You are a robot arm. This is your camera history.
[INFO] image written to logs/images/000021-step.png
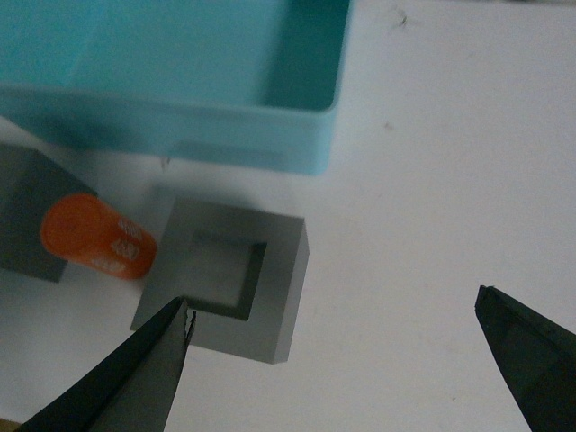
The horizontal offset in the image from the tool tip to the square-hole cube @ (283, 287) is 0.4 inches to the left.
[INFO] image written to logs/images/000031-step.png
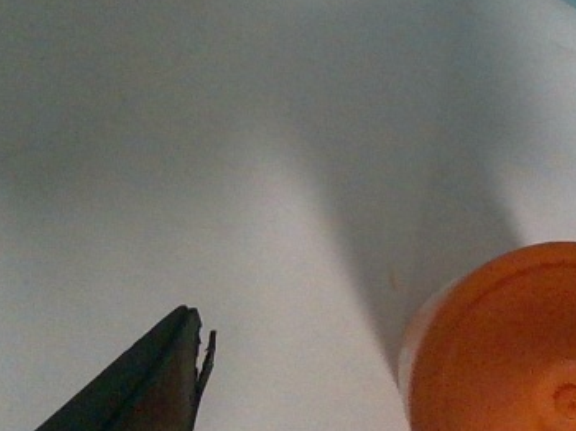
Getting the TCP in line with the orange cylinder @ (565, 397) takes 0.7 inches to the right and 0.1 inches down.
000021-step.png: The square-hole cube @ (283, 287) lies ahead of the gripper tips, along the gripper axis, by 3.5 inches.
